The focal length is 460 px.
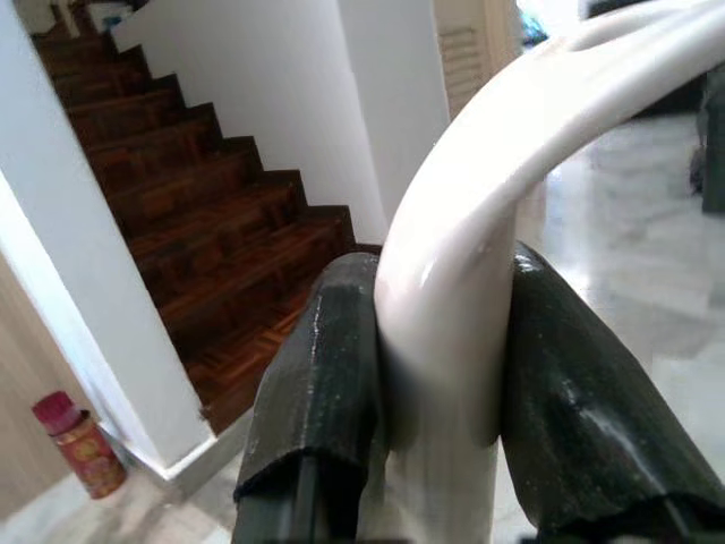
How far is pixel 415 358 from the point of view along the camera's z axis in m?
0.065

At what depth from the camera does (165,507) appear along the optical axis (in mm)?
1119

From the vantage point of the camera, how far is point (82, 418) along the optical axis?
1.155 metres

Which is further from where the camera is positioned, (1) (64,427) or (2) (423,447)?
(1) (64,427)

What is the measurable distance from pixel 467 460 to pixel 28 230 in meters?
1.039

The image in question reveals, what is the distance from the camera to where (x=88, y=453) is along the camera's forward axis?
115.9 cm

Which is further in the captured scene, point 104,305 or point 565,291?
point 104,305

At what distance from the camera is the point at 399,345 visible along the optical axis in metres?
0.066

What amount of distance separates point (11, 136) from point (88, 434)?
0.738m

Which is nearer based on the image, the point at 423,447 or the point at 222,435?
the point at 423,447

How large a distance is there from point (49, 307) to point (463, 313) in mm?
1245

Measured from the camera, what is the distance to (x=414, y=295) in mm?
62

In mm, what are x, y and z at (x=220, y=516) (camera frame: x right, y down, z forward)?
(-333, 581, 1053)

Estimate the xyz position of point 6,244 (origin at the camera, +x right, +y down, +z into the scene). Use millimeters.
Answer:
(-811, -45, 1034)

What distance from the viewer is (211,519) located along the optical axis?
105.2 centimetres

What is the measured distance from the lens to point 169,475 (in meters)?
1.090

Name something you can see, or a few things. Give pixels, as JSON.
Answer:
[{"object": "curved white dustpan handle", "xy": [476, 228]}]

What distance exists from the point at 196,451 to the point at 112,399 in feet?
0.777
